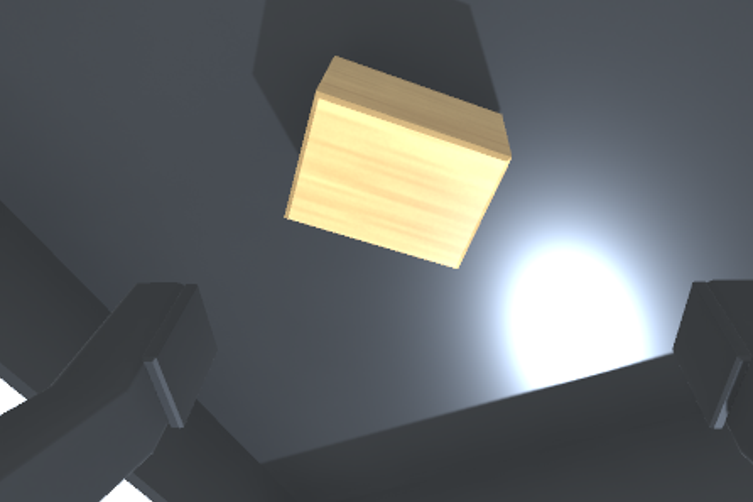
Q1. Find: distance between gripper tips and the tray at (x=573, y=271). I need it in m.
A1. Close to 0.079 metres.

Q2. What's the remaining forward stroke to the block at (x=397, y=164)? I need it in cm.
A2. Around 3.3 centimetres to go.

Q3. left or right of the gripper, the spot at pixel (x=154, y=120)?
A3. Left for the spot at pixel (x=154, y=120).

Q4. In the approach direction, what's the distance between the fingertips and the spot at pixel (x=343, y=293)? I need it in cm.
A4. Close to 5.9 centimetres.

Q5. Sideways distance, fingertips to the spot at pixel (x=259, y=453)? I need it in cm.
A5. 7.1 centimetres left to line up with the spot at pixel (x=259, y=453).

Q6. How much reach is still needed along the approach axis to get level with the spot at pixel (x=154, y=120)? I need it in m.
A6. About 0.059 metres.

